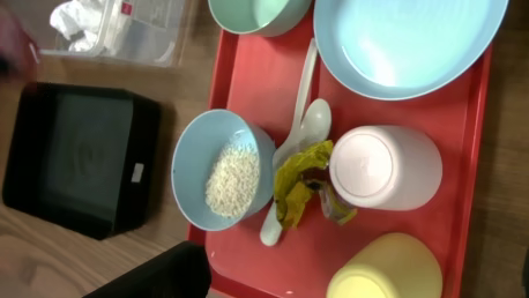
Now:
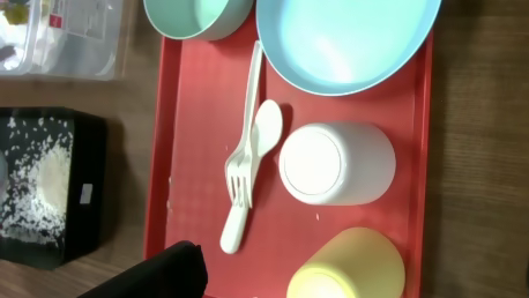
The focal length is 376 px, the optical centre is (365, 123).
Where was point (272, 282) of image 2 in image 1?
[308, 278]
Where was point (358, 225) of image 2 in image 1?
[400, 231]
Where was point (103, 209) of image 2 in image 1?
[151, 189]
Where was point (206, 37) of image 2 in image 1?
[263, 33]
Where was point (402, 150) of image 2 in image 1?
[450, 161]
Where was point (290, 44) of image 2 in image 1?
[344, 46]
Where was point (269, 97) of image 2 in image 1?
[320, 96]
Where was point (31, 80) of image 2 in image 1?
[98, 61]
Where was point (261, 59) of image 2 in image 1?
[315, 58]
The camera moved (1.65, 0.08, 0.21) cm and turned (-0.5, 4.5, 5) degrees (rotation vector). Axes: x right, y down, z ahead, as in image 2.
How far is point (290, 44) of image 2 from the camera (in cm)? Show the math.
Match in image 1: (344, 46)
Lens distortion: small
With the camera's turn undone = (344, 46) rotated by (0.5, -4.5, -5) degrees = (307, 45)
Disparity in x = 307 - 290 = 17 px
Pixels from centre = 307 - 365 = -58 px
Depth = (focal length * move right - pixels from centre * move ahead) / disparity = (376 * 1.65 - (-58) * 0.21) / 17 = (620.4 - (-12.18)) / 17 = 632.58 / 17 = 37.2 cm
